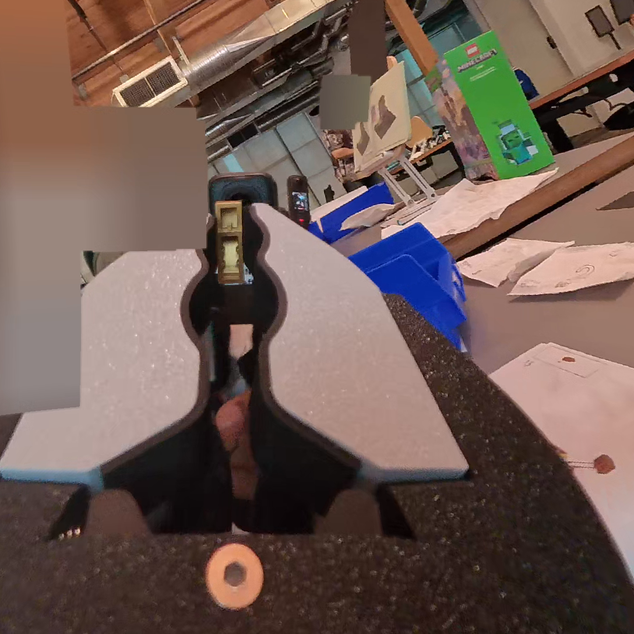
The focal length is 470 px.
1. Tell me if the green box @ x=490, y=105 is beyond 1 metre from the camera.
no
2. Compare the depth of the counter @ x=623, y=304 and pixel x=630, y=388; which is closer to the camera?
pixel x=630, y=388
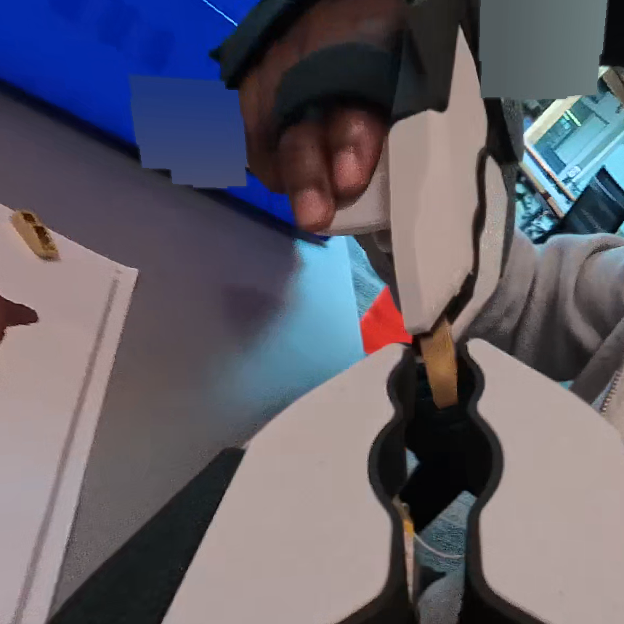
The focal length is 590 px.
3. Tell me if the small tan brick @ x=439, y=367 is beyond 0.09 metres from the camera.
yes
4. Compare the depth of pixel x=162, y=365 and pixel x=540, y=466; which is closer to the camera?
pixel x=540, y=466
